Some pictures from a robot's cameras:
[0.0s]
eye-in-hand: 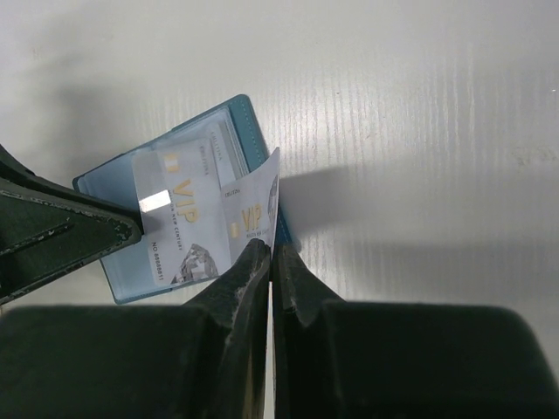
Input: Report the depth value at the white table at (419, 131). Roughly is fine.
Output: 181 millimeters
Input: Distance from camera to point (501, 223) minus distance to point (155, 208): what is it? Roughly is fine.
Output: -56 millimeters
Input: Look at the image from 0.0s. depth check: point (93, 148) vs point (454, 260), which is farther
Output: point (93, 148)
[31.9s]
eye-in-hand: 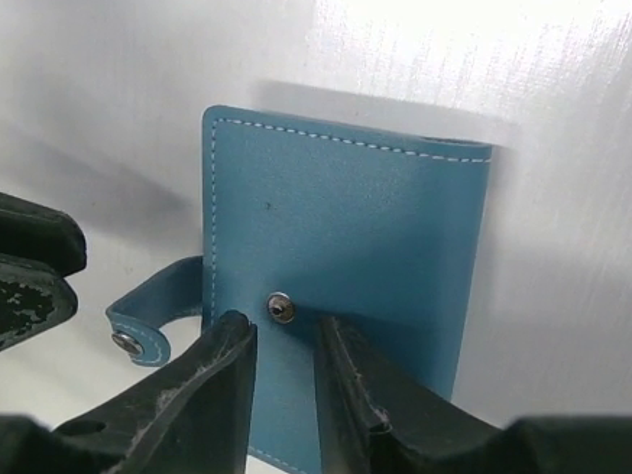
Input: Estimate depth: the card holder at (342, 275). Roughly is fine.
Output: 148 millimeters
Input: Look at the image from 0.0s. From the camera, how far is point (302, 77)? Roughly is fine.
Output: 197 millimeters
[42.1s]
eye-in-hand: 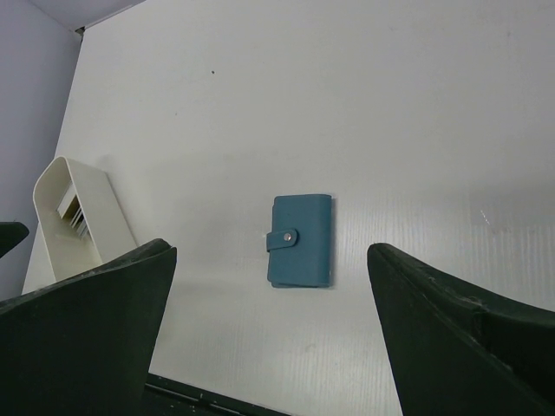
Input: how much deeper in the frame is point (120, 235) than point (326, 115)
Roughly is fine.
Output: 85 millimeters
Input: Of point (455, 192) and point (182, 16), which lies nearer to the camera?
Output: point (455, 192)
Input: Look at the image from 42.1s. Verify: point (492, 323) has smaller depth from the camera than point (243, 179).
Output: yep
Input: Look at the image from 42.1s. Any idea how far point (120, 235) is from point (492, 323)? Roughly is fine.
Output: 538 millimeters
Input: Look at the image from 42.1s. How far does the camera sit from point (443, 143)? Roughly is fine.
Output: 364 millimeters
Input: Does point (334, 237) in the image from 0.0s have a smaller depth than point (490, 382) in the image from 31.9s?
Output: nope
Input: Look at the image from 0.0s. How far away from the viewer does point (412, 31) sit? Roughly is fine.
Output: 176 millimeters
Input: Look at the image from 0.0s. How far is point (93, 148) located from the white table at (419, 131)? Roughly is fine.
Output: 224 millimeters
